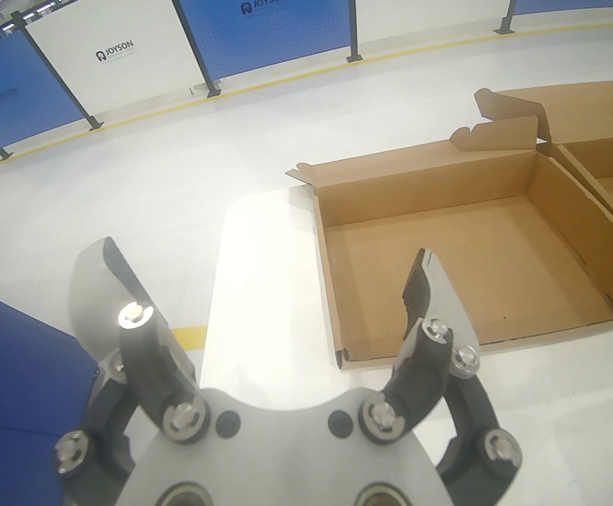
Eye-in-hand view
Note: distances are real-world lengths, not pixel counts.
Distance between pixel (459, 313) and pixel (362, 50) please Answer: 11.1 ft
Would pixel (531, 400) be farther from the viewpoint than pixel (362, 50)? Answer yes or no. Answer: no
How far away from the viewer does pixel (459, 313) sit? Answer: 0.3 ft
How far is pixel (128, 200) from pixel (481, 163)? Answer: 7.2 ft
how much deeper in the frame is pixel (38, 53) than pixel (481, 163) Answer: 6.2 ft
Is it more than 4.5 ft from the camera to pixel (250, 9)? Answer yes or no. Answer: yes
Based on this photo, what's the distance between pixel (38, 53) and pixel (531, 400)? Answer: 13.9 ft
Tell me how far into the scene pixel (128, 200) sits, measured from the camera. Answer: 6.1 ft
